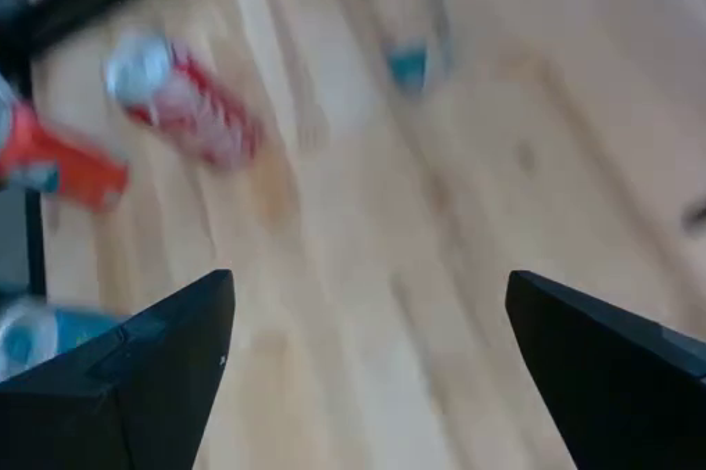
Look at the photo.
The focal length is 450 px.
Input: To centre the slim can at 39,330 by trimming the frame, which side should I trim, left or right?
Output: Right
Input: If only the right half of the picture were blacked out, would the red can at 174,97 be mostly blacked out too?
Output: No
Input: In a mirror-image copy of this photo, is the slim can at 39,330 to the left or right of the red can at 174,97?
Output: Right
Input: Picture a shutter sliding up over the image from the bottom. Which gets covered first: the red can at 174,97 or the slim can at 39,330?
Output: The slim can
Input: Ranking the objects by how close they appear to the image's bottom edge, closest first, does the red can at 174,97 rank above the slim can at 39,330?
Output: No
